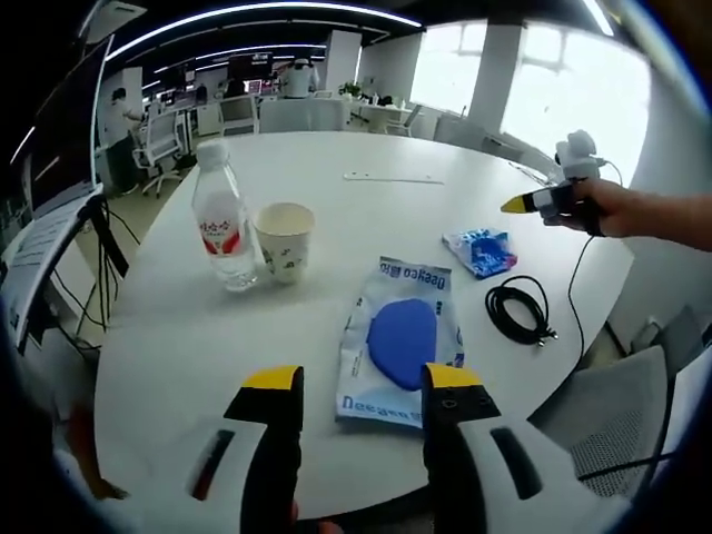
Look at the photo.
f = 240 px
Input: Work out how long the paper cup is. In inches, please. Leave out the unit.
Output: 4
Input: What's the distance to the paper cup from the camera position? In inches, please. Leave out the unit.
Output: 11
